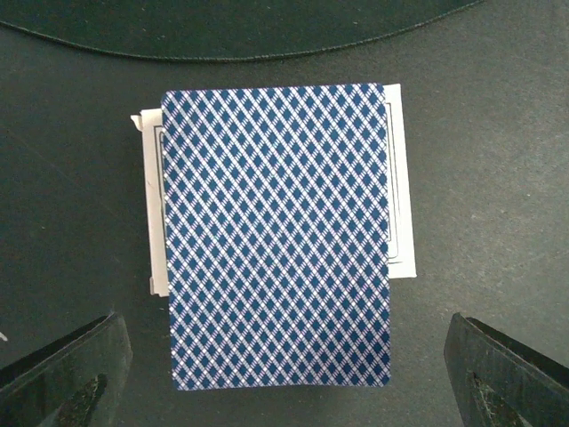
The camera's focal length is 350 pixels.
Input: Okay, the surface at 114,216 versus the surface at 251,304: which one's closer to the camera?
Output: The surface at 251,304
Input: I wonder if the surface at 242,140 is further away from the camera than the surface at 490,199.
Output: No
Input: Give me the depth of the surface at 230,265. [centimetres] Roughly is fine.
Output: 10 centimeters
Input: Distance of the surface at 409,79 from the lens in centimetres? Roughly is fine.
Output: 13 centimeters
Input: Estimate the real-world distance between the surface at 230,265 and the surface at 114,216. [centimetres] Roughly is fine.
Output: 7 centimeters
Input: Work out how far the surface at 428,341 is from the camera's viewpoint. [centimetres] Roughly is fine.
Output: 14 centimeters
